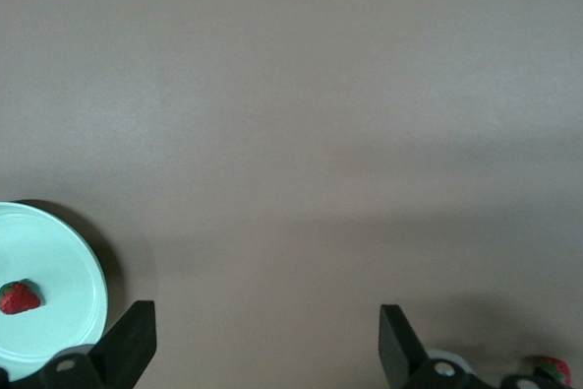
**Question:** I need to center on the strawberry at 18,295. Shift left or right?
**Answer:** left

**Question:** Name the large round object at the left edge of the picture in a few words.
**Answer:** A plate

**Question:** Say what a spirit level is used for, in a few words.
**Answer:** Checking whether a surface is level

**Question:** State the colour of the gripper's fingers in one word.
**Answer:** Black

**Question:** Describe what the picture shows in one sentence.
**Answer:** A robot gripper's two black fingers are over a plain greyish surface, with a strawberry on a pale mint plate at the left and another strawberry partly visible at the bottom right.

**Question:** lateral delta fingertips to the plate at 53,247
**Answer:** 9.5 in left

